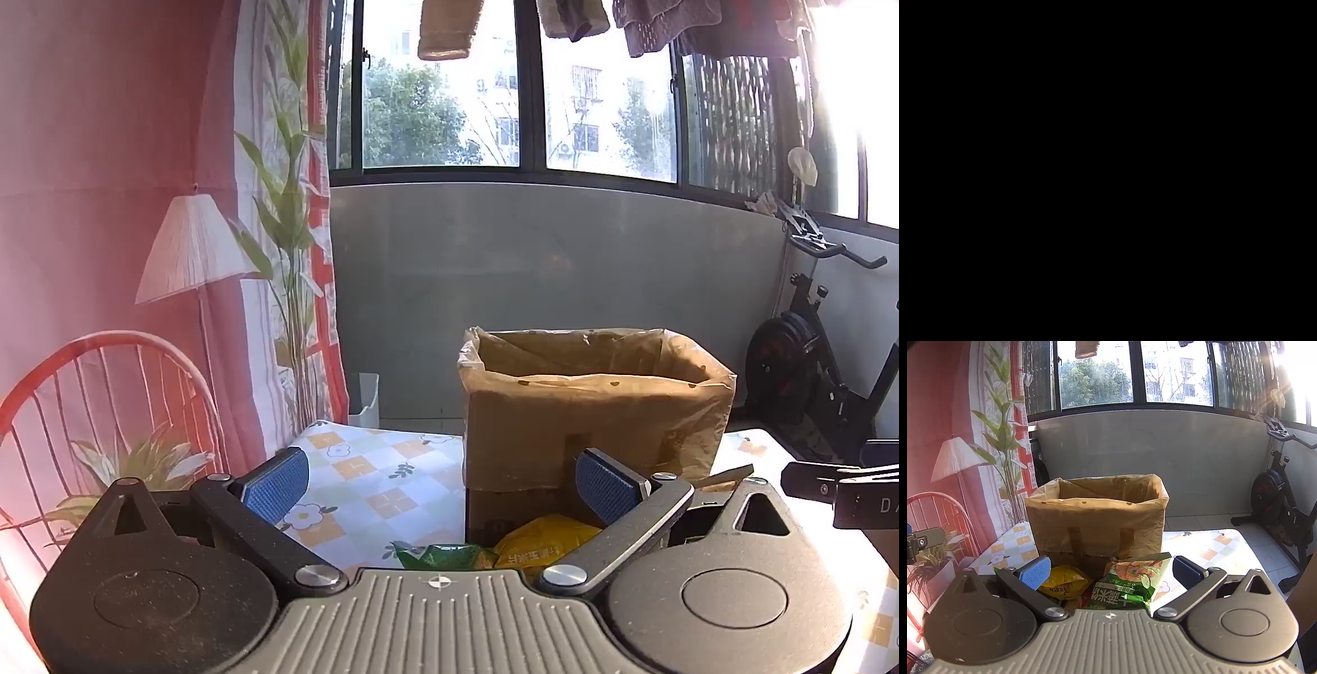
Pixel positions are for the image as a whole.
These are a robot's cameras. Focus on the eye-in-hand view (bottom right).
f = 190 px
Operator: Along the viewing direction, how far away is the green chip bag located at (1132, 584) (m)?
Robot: About 0.290 m
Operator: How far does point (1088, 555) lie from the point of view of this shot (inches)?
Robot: About 16.4 in
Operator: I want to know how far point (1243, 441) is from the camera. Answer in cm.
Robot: About 137.8 cm
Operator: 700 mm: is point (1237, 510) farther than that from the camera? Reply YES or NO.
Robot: YES
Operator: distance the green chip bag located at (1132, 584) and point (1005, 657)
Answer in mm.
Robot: About 276 mm
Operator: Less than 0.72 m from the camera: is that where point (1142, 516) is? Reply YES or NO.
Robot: YES
